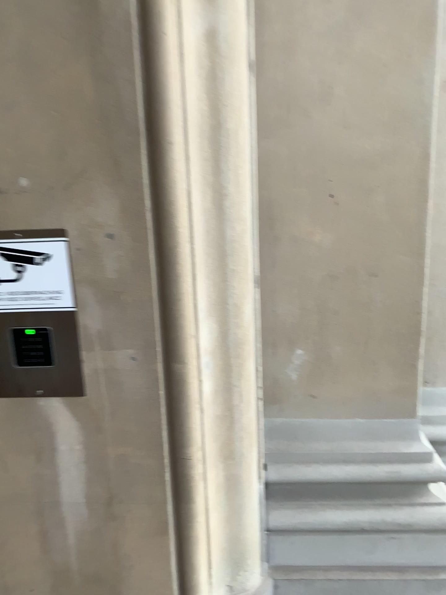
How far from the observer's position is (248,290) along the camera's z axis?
115 centimetres

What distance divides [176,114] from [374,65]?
22.1 inches

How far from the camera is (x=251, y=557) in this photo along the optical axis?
131 cm

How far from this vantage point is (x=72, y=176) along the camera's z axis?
3.07ft

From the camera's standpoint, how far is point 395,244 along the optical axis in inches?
50.4

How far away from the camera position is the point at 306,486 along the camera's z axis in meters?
1.41

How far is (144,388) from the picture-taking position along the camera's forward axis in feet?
3.37

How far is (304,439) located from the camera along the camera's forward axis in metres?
1.42

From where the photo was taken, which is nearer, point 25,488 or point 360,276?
point 25,488

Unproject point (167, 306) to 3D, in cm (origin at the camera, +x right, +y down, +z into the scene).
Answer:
(-11, 3, 99)

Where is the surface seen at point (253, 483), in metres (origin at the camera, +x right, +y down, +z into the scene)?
(0.08, 0.50, 1.28)

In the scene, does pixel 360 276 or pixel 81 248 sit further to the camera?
pixel 360 276

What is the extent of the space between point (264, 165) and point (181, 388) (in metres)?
0.60

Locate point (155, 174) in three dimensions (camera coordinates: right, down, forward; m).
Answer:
(-0.12, -0.22, 0.93)

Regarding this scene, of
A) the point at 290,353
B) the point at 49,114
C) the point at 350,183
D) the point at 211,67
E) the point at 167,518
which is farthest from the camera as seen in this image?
the point at 290,353

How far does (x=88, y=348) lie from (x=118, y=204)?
30 cm

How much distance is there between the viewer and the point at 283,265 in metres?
1.32

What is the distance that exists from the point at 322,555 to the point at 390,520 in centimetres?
21

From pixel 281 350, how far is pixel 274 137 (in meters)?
0.57

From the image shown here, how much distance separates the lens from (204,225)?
1071mm

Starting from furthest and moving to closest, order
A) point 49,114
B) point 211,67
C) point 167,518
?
point 167,518 > point 211,67 > point 49,114

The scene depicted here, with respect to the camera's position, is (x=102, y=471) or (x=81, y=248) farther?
(x=102, y=471)

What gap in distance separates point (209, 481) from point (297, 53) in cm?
105
